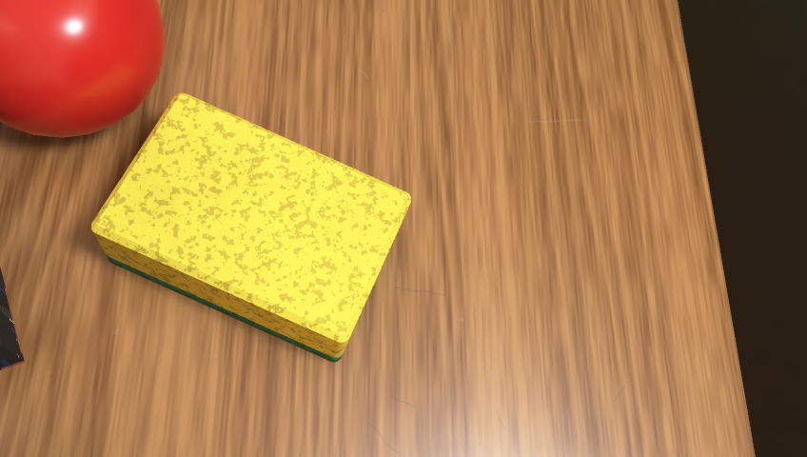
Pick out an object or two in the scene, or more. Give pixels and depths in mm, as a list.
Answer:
- sponge (252, 226): 242 mm

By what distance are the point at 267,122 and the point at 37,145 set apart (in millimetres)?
82

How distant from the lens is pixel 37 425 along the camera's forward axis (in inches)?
9.38

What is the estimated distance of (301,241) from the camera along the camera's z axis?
24.3 centimetres

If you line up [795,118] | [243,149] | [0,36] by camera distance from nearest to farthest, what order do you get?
[0,36] → [243,149] → [795,118]

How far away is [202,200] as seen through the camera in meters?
0.242

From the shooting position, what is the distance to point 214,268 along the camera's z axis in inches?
9.24

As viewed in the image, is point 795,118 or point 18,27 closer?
point 18,27

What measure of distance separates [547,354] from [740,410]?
0.244 ft

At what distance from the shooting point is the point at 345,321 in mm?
235

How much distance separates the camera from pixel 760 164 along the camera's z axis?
0.510 meters

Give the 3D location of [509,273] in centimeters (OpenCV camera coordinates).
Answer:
(4.0, 1.7, 28.4)

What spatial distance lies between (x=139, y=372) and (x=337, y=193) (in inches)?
3.43

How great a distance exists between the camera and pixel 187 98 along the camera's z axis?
25.5 cm

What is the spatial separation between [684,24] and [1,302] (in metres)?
0.556

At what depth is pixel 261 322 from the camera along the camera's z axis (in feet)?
0.821

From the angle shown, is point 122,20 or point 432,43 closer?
point 122,20

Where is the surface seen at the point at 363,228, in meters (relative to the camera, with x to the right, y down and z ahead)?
(-0.013, 0.000, 0.248)
